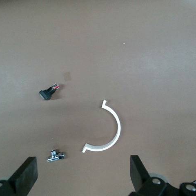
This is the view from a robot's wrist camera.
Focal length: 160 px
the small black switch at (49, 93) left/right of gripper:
left
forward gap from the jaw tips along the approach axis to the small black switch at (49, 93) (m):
0.36
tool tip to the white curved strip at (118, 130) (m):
0.38
